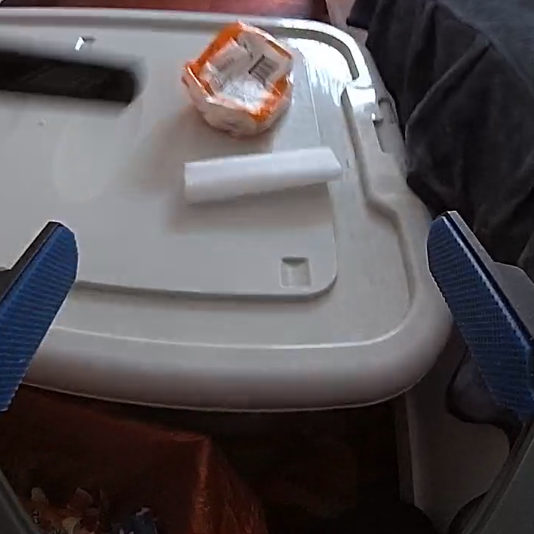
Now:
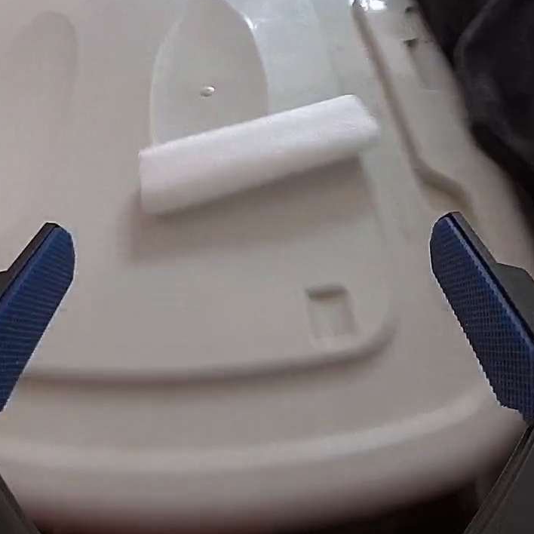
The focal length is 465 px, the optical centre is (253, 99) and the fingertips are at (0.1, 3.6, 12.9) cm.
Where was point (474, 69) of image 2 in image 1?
[415, 139]
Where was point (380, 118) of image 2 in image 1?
[346, 164]
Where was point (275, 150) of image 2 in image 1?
[274, 174]
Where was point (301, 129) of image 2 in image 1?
[292, 163]
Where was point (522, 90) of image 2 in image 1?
[445, 154]
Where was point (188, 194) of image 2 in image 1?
[216, 192]
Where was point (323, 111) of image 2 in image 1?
[308, 154]
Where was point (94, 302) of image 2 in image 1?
[142, 247]
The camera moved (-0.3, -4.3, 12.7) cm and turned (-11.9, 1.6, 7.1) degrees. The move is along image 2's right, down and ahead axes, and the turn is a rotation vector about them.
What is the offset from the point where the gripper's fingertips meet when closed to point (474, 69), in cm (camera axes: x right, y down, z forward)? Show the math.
In image 1: (415, 139)
Lens distortion: too large to triangulate
Estimated depth ≈ 24.2 cm
Right of the camera ≈ 12.6 cm
Down from the camera ≈ -1.7 cm
Offset = (right, down, depth) - fingertips = (12.6, -1.7, 24.2) - (0.1, 3.6, 12.9) = (12.5, -5.3, 11.3) cm
Between the fingers? no
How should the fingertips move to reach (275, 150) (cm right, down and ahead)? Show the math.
In image 1: (274, 174)
Lens distortion: small
With the camera's turn undone = (274, 174) rotated by (11.9, -1.6, -7.1) degrees = (264, 75)
Parallax in y = 75 - 150 = -75 px
Pixels from centre = 75 - 99 = -24 px
Depth = (focal length · move down - pixels from centre · move ahead) / parallax = (465 · (-4.3) - (-24) · 12.7) / (-75) = (-1999.5 - (-304.8)) / (-75) = -1694.7 / (-75) = 22.6 cm
Right of the camera = (x - centre x) · depth / focal length = (275 - 253) · 22.6 / 465 = 1.1 cm
Down from the camera = (y - centre y) · depth / focal length = (150 - 99) · 22.6 / 465 = 2.5 cm
Offset = (right, down, depth) - fingertips = (1.1, 2.5, 22.6) - (0.1, 3.6, 12.9) = (1.0, -1.1, 9.7) cm
Between the fingers? no
